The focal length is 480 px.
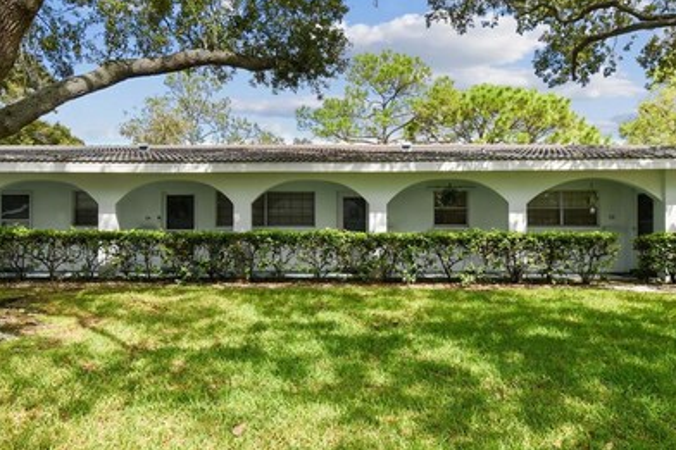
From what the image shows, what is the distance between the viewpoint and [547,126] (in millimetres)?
29839

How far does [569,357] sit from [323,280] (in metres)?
6.85

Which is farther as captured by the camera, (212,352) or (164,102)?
(164,102)

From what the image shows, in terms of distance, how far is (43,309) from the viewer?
8.19 meters

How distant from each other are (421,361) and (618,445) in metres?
2.23

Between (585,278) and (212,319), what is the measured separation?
8.68 metres

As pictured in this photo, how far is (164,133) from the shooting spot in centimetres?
4032

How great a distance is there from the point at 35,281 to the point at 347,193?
8382mm

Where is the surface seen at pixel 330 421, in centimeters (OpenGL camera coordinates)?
(-6, -155, -379)

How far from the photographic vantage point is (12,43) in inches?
221

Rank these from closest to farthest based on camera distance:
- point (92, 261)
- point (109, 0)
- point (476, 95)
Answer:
point (109, 0) → point (92, 261) → point (476, 95)

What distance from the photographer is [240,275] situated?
1162cm

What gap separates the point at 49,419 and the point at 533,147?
15.3 metres

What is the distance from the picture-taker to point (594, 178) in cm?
1331

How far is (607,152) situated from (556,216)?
2236mm

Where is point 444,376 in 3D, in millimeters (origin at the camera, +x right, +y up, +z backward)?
(1063, -1526, -4876)

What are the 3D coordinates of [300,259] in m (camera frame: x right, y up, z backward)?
(-0.90, -0.83, -11.62)

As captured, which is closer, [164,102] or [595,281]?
[595,281]

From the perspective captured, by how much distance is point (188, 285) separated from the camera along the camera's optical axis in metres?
11.0

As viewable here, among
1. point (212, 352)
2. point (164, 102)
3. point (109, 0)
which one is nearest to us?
point (212, 352)

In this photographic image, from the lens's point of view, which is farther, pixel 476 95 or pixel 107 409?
pixel 476 95

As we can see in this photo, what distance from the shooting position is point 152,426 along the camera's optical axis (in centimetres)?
365

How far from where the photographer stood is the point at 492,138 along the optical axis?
2966 cm
